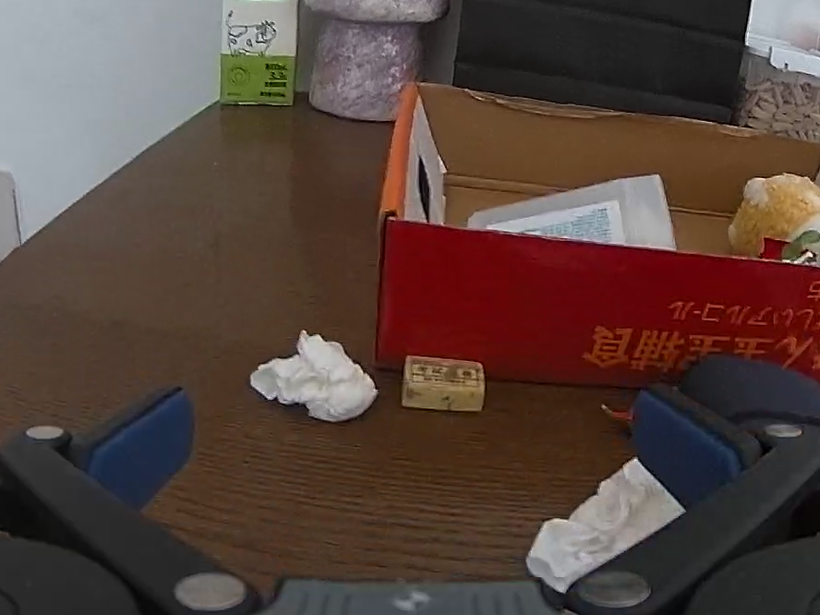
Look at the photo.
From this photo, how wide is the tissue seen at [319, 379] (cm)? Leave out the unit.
2.7
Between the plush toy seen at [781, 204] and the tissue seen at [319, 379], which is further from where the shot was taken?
plush toy
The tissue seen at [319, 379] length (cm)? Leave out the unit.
4.0
